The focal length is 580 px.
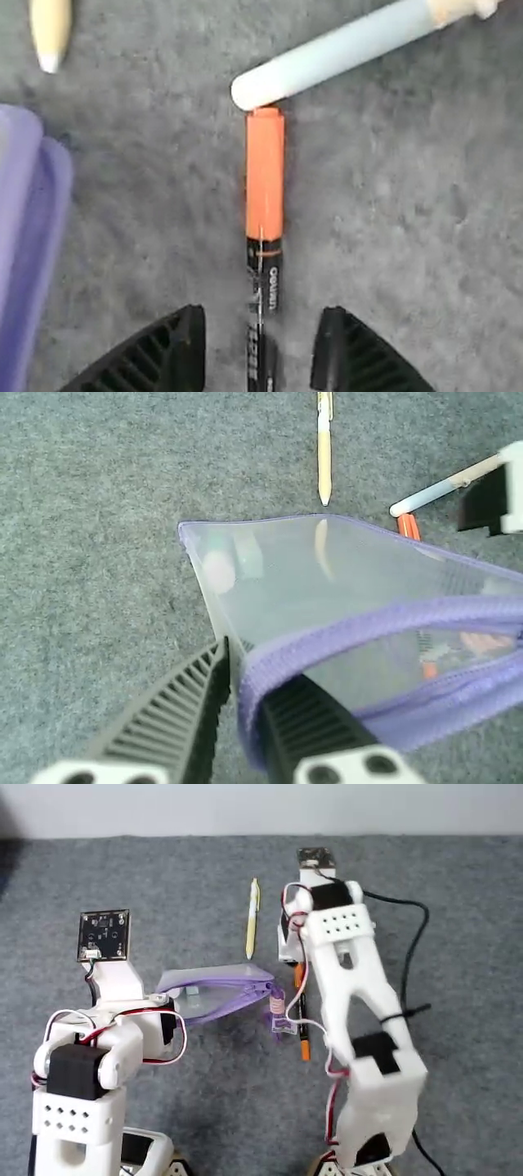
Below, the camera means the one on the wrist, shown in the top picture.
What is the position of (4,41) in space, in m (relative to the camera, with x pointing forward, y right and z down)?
(0.187, -0.082, -0.049)

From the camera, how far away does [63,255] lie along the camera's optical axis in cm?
20.0

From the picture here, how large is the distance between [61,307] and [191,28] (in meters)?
0.106

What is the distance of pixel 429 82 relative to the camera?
0.186 metres

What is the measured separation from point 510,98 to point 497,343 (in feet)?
0.275

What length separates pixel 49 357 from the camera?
0.208 m

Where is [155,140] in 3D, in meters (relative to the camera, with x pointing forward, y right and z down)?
(0.192, -0.035, -0.018)

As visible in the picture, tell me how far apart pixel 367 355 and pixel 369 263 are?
3.30 inches

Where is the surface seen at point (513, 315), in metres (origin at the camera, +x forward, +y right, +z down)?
(0.199, 0.087, 0.041)

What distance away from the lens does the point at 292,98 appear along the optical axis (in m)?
0.188

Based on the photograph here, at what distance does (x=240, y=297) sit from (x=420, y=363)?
68 millimetres

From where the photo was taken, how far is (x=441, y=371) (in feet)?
0.670

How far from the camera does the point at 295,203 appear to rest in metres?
0.194

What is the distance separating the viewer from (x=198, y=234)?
19.7 centimetres

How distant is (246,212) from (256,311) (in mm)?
34

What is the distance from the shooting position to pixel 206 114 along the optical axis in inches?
7.47

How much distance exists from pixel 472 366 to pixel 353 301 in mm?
49

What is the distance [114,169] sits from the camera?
194 millimetres
